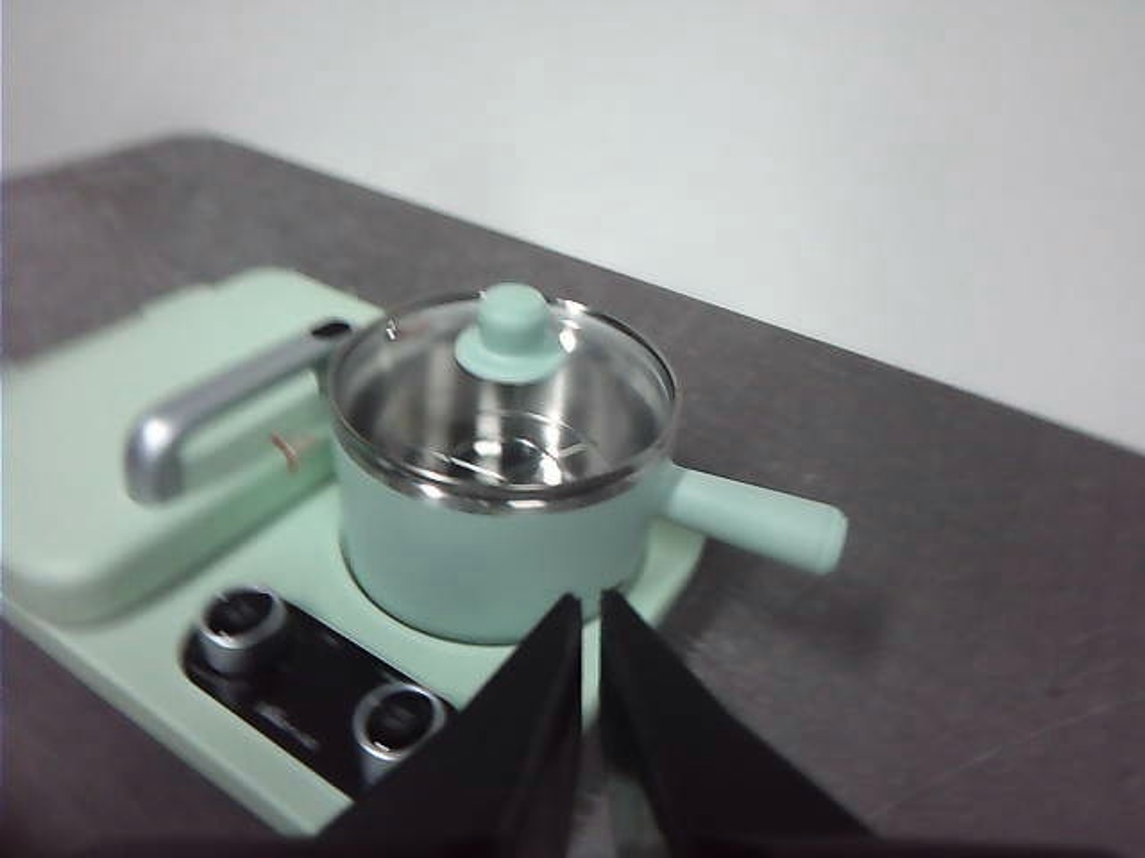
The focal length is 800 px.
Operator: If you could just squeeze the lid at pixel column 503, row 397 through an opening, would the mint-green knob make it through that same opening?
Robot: yes
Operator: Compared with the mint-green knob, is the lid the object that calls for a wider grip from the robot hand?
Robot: yes
